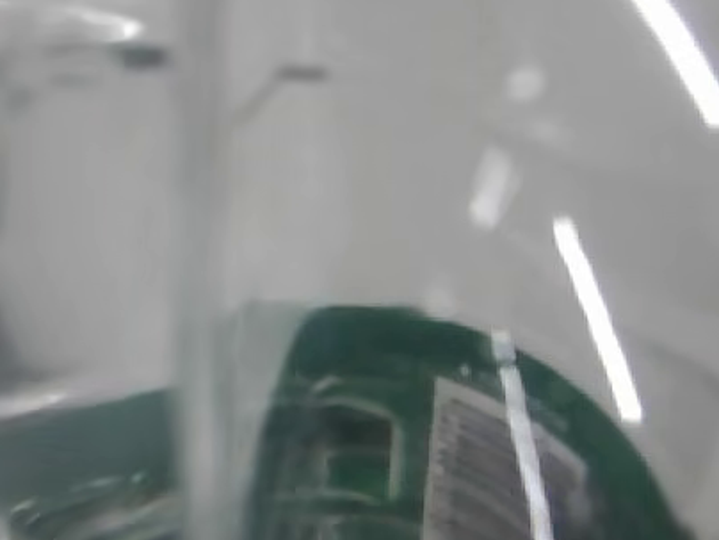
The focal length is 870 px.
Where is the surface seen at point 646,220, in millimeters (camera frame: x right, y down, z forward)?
(110, -19, 335)

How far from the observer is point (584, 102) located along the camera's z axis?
1.135 ft

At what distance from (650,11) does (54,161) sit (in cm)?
23.7

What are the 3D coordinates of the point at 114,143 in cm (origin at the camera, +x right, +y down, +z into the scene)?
(-8.8, -4.5, 31.4)

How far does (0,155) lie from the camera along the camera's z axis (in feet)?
1.026

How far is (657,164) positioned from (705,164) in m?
0.019

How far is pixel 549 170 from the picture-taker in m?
0.339

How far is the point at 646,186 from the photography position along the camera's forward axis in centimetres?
33.8

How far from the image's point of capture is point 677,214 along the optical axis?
336mm

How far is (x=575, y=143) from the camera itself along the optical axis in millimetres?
342

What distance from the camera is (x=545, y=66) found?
0.348m

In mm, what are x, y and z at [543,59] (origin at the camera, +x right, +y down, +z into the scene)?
(73, -83, 349)

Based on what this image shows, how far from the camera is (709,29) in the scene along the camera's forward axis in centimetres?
35.1

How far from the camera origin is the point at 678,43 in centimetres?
35.1
